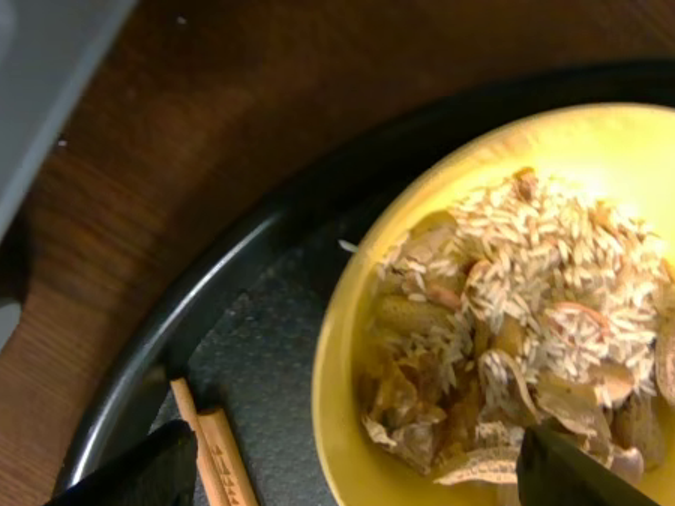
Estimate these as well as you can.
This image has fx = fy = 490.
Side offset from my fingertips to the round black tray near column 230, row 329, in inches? left: 1.5 in
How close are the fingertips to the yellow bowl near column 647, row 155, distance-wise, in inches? 3.7 in
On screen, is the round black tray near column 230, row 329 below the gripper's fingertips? no
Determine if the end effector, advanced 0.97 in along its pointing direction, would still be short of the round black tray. yes
